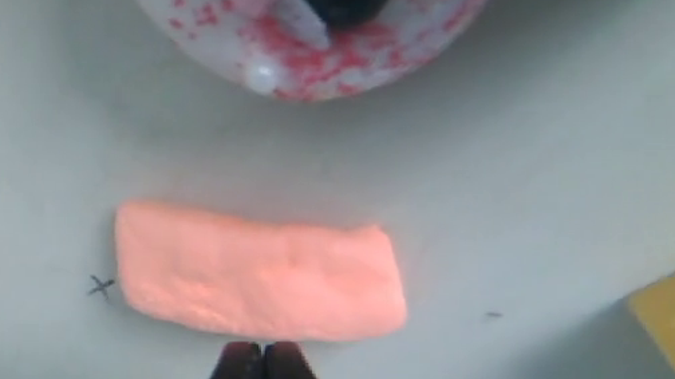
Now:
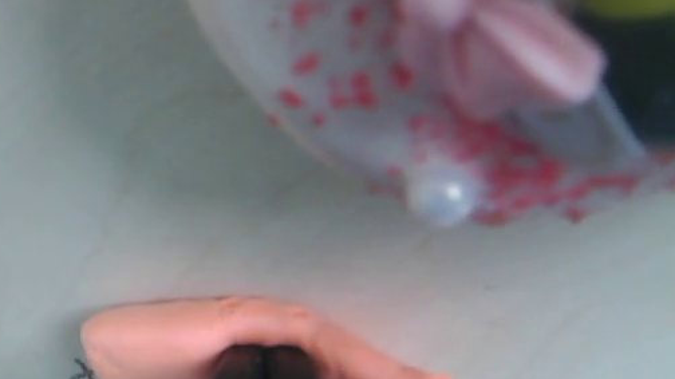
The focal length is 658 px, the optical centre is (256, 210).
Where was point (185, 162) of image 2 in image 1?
[196, 106]
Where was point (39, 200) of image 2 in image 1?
[113, 134]
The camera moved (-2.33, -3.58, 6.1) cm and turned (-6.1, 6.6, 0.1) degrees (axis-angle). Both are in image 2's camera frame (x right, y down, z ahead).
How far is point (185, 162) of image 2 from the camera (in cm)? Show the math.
Same point in image 1: (196, 106)
Lens distortion: small
With the camera's turn undone = (196, 106) rotated by (6.1, -6.6, -0.1) degrees = (116, 30)
Shift in y = 30 - 162 = -132 px
Pixels from centre = 30 - 210 = -180 px
Depth = (focal length · move down - pixels from centre · move ahead) / shift = (658 · (-3.58) - (-180) · 6.1) / (-132) = (-2355.64 - (-1098)) / (-132) = -1257.64 / (-132) = 9.5 cm
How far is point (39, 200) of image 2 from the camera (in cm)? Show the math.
Same point in image 1: (113, 134)
Lens distortion: small
With the camera's turn undone = (113, 134) rotated by (6.1, -6.6, -0.1) degrees = (27, 58)
Shift in y = 58 - 200 = -142 px
Pixels from centre = 58 - 210 = -152 px
Depth = (focal length · move down - pixels from centre · move ahead) / shift = (658 · (-3.58) - (-152) · 6.1) / (-142) = (-2355.64 - (-927.2)) / (-142) = -1428.44 / (-142) = 10.1 cm
